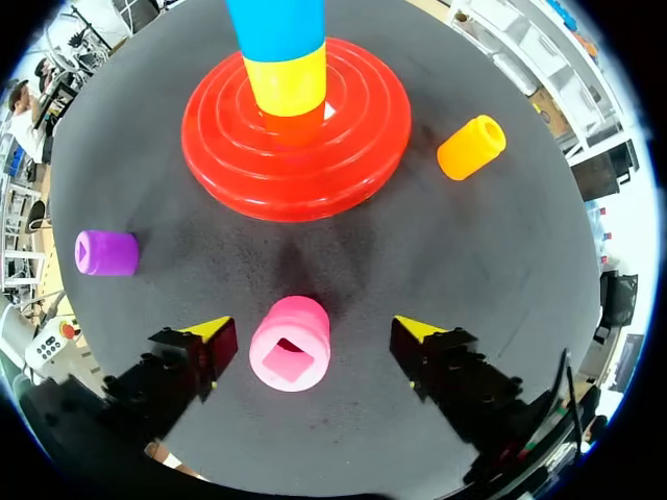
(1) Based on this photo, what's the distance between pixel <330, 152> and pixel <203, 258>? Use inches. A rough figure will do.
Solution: Approximately 4 inches
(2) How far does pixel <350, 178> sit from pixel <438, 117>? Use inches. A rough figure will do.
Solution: Approximately 5 inches
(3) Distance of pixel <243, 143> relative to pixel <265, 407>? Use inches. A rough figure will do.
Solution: Approximately 7 inches
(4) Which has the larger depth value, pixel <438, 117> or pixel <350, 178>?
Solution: Pixel <438, 117>
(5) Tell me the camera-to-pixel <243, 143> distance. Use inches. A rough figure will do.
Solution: Approximately 5 inches
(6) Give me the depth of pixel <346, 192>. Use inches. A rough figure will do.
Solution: Approximately 5 inches
